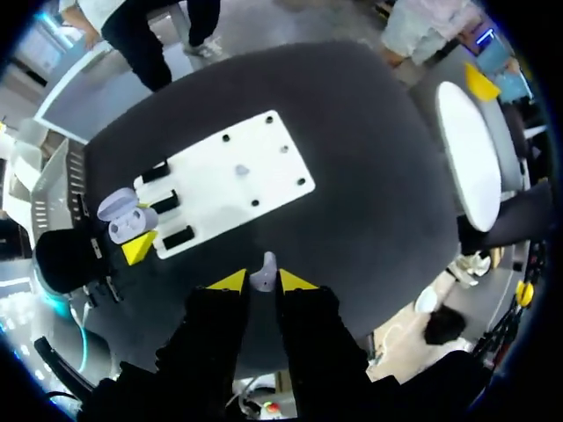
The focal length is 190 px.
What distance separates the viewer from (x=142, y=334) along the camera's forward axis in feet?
0.882

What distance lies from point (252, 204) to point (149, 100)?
338mm

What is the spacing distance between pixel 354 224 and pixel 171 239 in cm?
30.4

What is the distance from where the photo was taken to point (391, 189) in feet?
0.989

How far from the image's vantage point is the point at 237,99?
30.8cm

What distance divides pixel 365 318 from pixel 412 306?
984 millimetres

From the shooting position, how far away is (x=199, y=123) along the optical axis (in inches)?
11.94

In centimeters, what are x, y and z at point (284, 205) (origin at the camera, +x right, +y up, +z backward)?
(2.2, 0.0, -29.7)

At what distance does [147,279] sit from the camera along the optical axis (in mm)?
280

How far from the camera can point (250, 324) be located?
0.281m

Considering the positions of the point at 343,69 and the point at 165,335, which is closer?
the point at 165,335

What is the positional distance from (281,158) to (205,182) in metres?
0.131

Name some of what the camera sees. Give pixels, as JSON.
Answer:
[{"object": "earbud", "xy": [268, 261]}]

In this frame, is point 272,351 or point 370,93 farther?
point 370,93

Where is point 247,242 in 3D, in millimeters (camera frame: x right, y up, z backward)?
(-36, -59, -293)

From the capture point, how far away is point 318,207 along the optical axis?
0.299 metres

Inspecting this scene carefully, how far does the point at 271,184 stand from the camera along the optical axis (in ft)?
0.964
